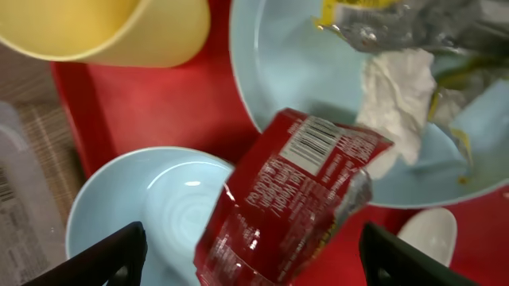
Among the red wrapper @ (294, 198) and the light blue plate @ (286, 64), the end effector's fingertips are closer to the red wrapper.
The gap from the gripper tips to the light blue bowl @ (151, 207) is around 4.2 inches.
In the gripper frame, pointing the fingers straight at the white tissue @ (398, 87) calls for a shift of 2.4 inches to the right and 1.8 inches up.
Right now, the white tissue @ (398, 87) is 3.4 inches from the gripper tips.
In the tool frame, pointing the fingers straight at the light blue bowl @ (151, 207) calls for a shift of 2.8 inches to the left and 1.8 inches down.
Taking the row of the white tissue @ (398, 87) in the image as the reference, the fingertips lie below it.
